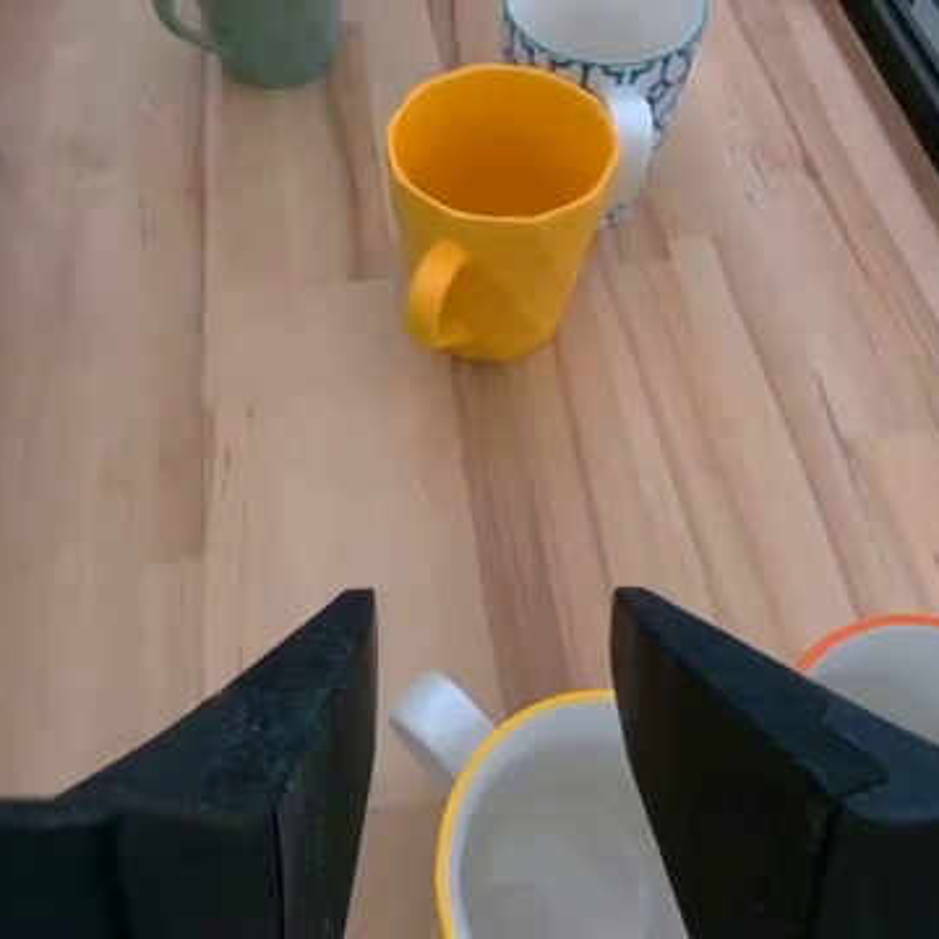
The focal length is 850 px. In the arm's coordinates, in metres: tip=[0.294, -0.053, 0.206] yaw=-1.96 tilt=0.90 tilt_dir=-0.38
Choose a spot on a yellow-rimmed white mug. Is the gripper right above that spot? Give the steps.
Yellow-rimmed white mug: pixel (549, 862)
Where the gripper would land: (483, 787)
Offset right in the picture ≈ 0.023 m
Offset up in the picture ≈ -0.008 m
Picture right, in the arm's axes = (cos(yaw), sin(yaw)) = (cos(-1.96), sin(-1.96)) = (-0.379, -0.925)
Picture up, in the arm's axes = (-sin(yaw), cos(yaw)) = (0.925, -0.379)
Move = offset right * picture right + offset up * picture up = 0.023 * (-0.379, -0.925) + (-0.008) * (0.925, -0.379) = (-0.016, -0.018) m
Target = tip + move = (0.294, -0.053) + (-0.016, -0.018) = (0.278, -0.071) m
Length of the move = sqrt((-0.016)^2 + (-0.018)^2) = 0.024 m
Lined up (within 0.02 m)? 0.024 >= 0.02, so no
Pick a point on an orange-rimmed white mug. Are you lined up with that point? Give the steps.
Orange-rimmed white mug: pixel (919, 666)
Where the gripper would land: (483, 787)
Offset right in the picture ≈ 0.119 m
Offset up in the picture ≈ 0.032 m
Picture right, in the arm's axes = (cos(yaw), sin(yaw)) = (cos(-1.96), sin(-1.96)) = (-0.379, -0.925)
Picture up, in the arm's axes = (-sin(yaw), cos(yaw)) = (0.925, -0.379)
Move = offset right * picture right + offset up * picture up = 0.119 * (-0.379, -0.925) + 0.032 * (0.925, -0.379) = (-0.016, -0.122) m
Target = tip + move = (0.294, -0.053) + (-0.016, -0.122) = (0.278, -0.175) m
Length of the move = sqrt((-0.016)^2 + (-0.122)^2) = 0.123 m
Lined up (within 0.02 m)? 0.123 >= 0.02, so no
